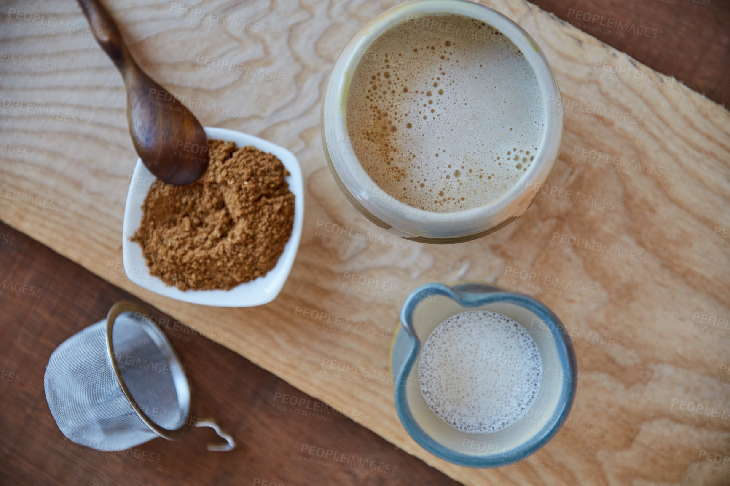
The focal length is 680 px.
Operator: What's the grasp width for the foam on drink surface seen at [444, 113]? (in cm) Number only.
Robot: 7
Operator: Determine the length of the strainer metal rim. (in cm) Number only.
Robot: 7
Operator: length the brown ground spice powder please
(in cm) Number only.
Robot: 7
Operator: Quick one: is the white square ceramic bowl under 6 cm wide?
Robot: Nope
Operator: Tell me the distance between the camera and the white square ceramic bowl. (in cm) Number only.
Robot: 28
